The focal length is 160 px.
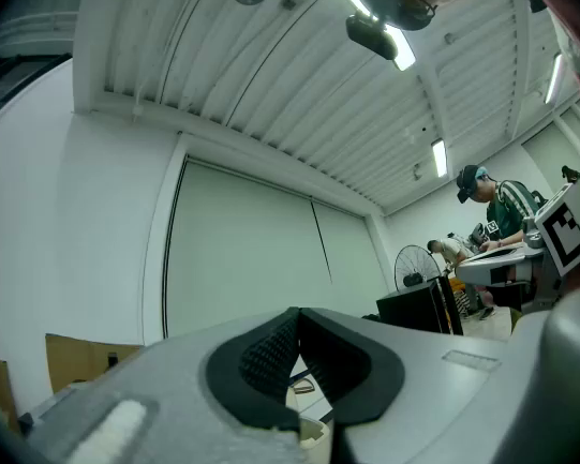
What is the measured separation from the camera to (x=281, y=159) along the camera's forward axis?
6.250ft

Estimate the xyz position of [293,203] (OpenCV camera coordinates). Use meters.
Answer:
(0.042, -0.388, 2.126)

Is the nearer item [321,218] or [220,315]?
[220,315]

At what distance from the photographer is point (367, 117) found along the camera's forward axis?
5.133 feet

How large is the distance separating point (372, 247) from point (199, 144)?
11.103 feet

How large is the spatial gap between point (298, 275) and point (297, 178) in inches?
48.47

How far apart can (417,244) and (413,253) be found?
7.637 ft

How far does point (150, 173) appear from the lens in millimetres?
962

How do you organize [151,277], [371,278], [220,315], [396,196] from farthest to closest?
[396,196] > [371,278] > [220,315] > [151,277]

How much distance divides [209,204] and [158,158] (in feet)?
1.94

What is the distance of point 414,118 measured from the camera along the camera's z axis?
1536 millimetres

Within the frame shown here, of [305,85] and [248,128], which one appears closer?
[305,85]

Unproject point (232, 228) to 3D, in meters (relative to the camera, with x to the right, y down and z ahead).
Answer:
(-0.525, -0.029, 1.417)

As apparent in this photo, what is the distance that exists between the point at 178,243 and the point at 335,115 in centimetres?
198.9

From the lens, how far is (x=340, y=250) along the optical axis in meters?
2.33

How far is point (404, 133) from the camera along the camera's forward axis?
5.806ft

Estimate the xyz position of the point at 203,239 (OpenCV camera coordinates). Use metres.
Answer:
(-0.697, 0.061, 1.210)

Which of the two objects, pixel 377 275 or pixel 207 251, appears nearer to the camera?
pixel 207 251

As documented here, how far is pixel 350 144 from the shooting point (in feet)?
6.38

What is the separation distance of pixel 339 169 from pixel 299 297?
1978 millimetres

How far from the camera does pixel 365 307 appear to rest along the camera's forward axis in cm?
211.8

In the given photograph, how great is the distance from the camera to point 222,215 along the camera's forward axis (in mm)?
1406

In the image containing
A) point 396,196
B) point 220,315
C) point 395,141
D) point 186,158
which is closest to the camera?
point 220,315
